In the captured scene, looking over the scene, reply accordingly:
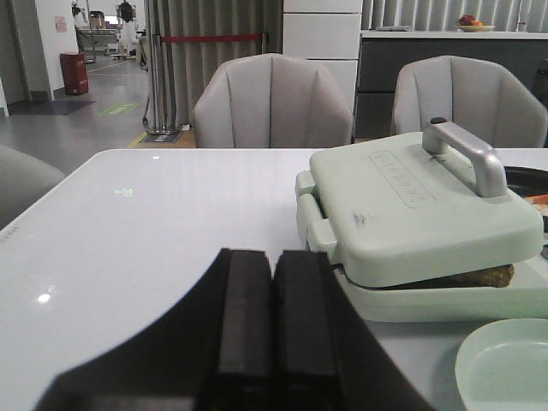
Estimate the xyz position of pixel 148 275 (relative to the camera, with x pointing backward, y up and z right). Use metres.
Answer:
(-0.467, -0.096, -0.139)

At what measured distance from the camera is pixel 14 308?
41.2cm

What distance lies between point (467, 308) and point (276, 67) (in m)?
1.120

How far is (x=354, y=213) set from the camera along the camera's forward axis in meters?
0.390

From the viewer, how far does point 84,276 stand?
0.464 m

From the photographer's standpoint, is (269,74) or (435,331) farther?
(269,74)

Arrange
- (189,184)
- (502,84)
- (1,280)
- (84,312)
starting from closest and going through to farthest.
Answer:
(84,312)
(1,280)
(189,184)
(502,84)

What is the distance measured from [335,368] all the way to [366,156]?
0.446m

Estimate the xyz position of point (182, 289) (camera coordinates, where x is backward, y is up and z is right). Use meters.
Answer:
(-0.442, -0.106, -0.096)

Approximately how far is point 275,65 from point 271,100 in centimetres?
11.2

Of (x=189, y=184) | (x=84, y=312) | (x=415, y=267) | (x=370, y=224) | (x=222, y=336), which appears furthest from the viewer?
(x=189, y=184)

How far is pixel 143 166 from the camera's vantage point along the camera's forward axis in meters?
0.796

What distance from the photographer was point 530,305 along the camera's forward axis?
36.2 cm

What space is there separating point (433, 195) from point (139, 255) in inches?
13.20

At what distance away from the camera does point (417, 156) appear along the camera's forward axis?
1.556 ft

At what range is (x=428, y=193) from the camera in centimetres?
39.7

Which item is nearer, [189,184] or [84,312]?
[84,312]

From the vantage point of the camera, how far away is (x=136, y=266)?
483 mm

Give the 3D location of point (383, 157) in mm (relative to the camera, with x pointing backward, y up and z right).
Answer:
(-489, 36, 126)

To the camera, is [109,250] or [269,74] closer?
[109,250]

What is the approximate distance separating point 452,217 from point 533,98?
1172 mm

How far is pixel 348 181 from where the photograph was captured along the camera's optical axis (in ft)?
1.486

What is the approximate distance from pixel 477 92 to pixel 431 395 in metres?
1.261
